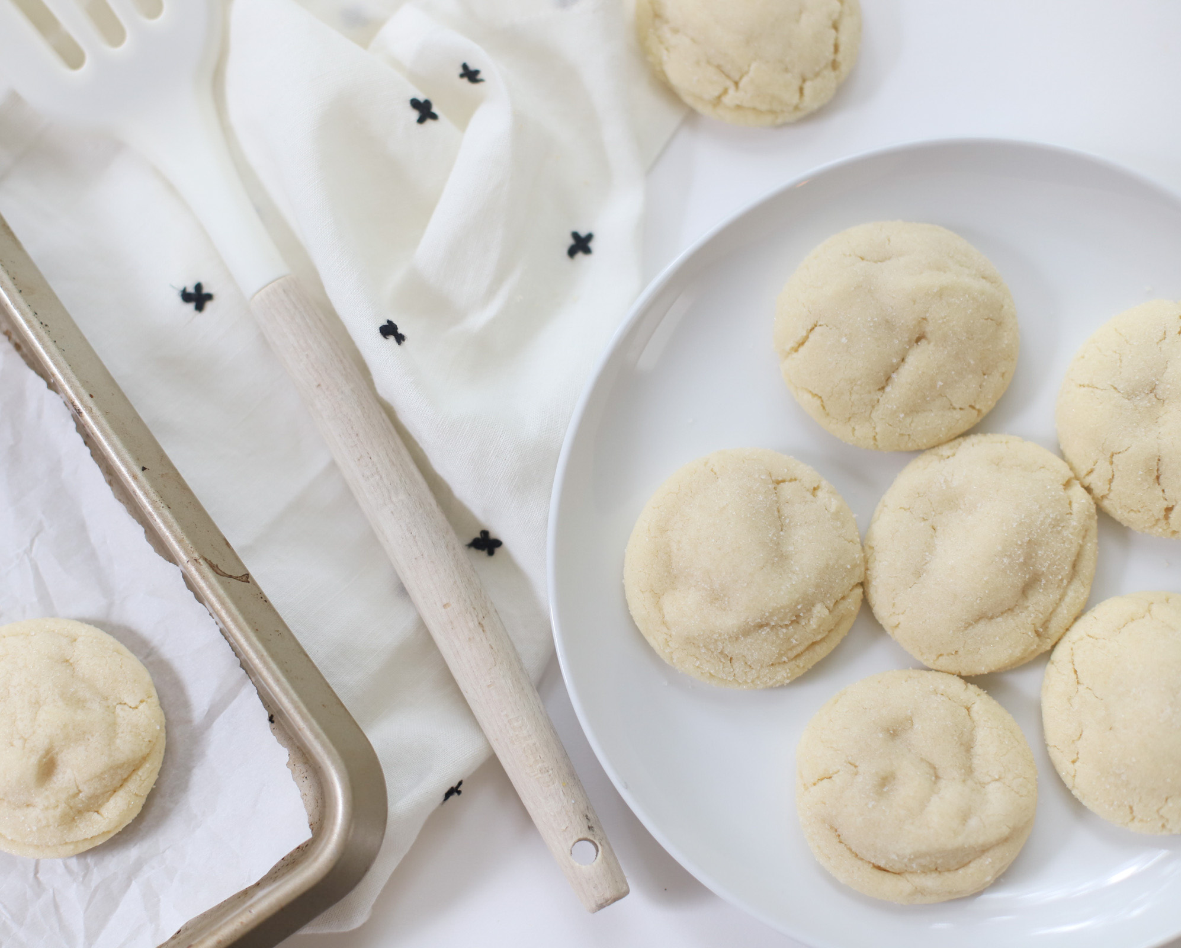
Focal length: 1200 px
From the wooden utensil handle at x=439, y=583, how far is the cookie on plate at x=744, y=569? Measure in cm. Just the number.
9.1
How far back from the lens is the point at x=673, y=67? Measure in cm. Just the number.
37.4
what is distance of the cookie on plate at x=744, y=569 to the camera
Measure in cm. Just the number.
34.1
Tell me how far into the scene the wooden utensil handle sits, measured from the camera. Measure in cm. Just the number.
36.0
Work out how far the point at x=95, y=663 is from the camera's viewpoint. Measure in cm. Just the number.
35.4
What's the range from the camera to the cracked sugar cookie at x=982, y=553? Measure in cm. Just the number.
33.8
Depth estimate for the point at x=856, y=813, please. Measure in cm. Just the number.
33.9
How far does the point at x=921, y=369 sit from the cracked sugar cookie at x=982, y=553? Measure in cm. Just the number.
5.5
